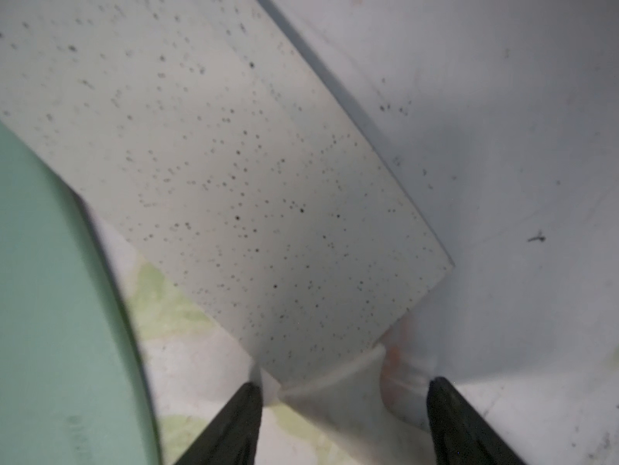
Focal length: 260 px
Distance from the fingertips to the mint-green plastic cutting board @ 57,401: 4.0 inches.
